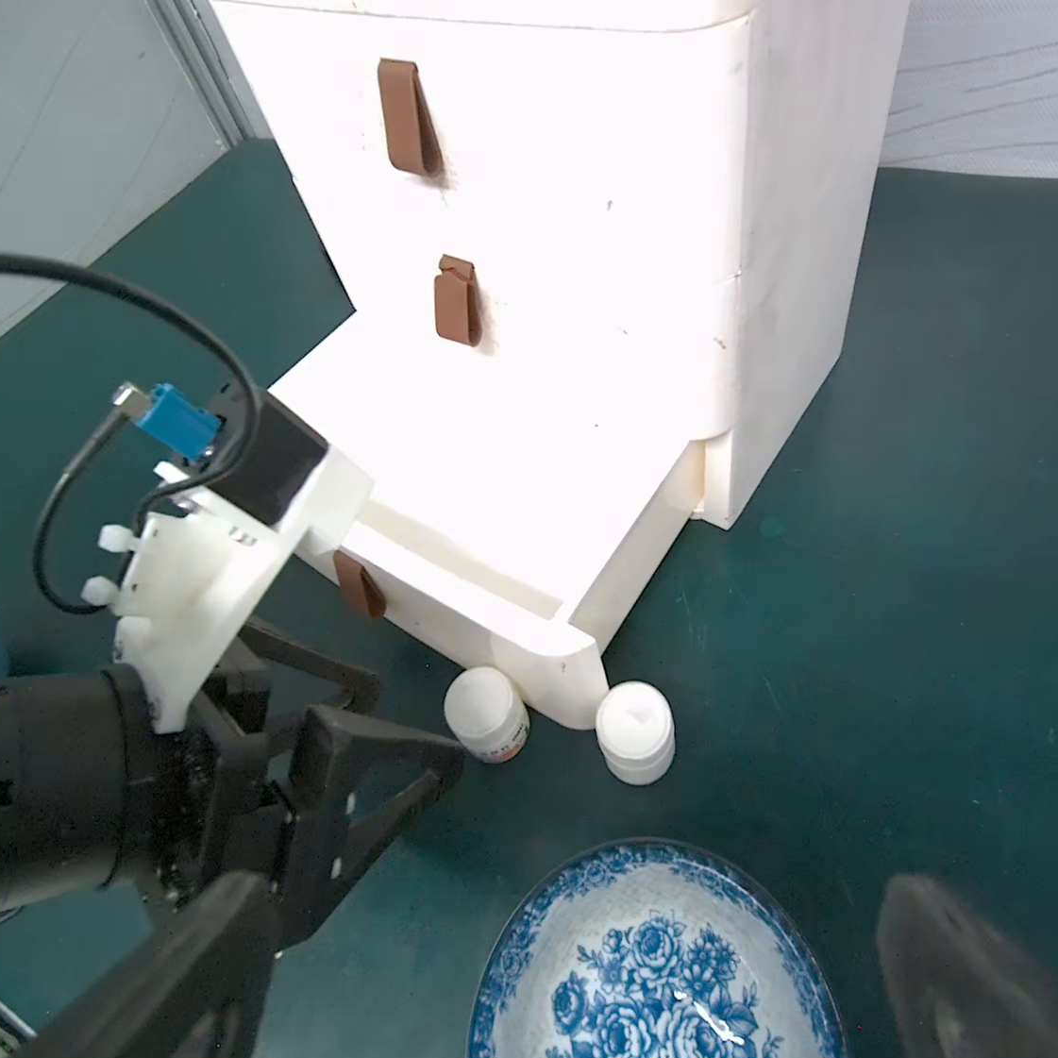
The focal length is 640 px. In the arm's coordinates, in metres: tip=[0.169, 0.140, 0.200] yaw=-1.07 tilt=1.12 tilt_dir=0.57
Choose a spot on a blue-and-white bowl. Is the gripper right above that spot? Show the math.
Blue-and-white bowl: at (655, 1012)
Spot straight below the gripper: (627, 1016)
Offset right in the picture ≈ 0.010 m
Offset up in the picture ≈ 0.001 m
Picture right, in the arm's axes = (cos(yaw), sin(yaw)) = (cos(-1.07), sin(-1.07)) = (0.480, -0.877)
Picture up, in the arm's axes = (-sin(yaw), cos(yaw)) = (0.877, 0.480)
Move = offset right * picture right + offset up * picture up = 0.010 * (0.480, -0.877) + 0.001 * (0.877, 0.480) = (0.006, -0.008) m
Goal = tip + move = (0.169, 0.140) + (0.006, -0.008) = (0.175, 0.132) m
Length of the move = sqrt(0.006^2 + (-0.008)^2) = 0.010 m
Lined up (within 0.02 m)? 0.010 < 0.02, so yes
